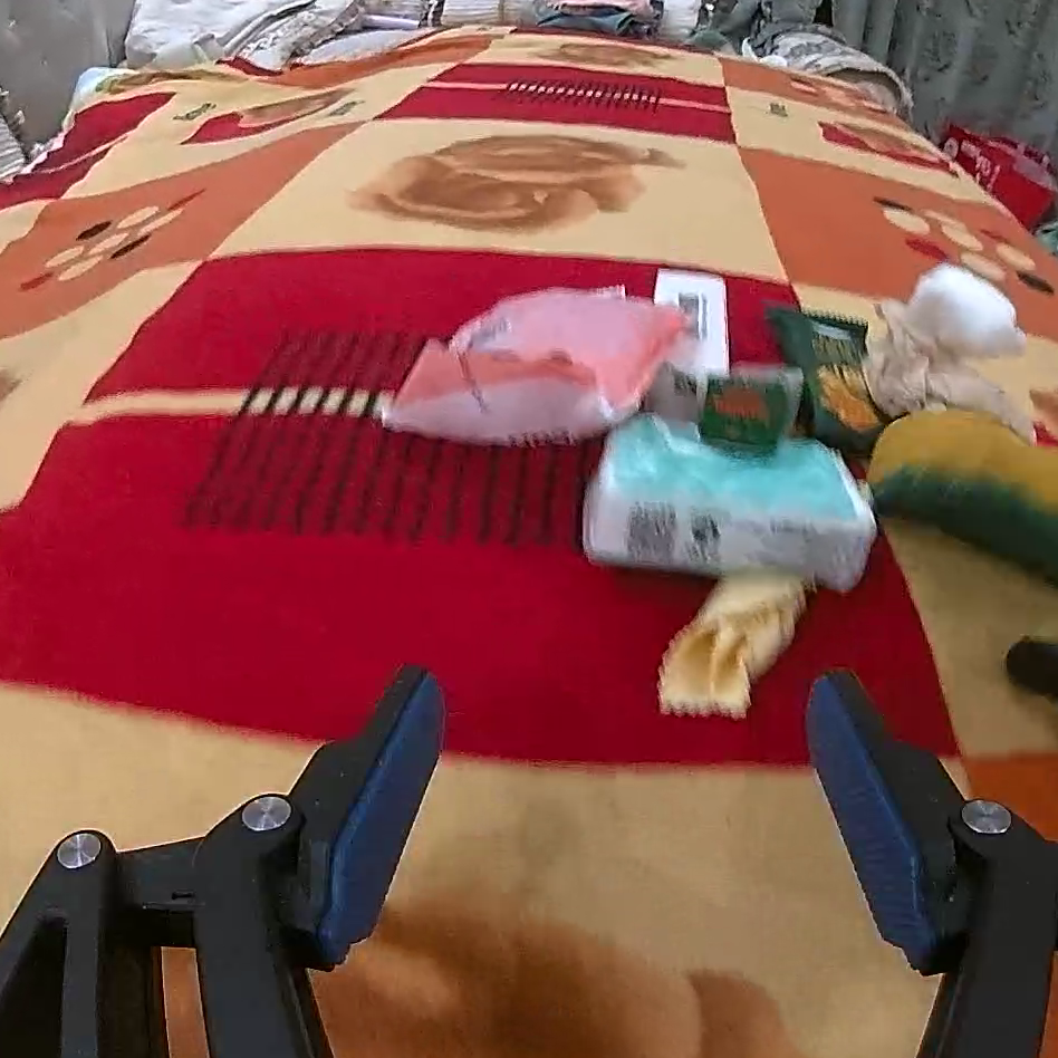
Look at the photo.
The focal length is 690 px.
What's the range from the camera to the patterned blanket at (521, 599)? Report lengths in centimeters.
About 19 centimeters.
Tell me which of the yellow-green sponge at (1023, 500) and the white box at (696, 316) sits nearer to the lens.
The yellow-green sponge.
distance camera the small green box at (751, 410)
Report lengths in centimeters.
About 19 centimeters.
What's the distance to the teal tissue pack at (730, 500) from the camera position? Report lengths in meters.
About 0.18 meters.
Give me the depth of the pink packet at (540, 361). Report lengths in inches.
About 8 inches.
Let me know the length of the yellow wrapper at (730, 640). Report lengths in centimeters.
About 5 centimeters.
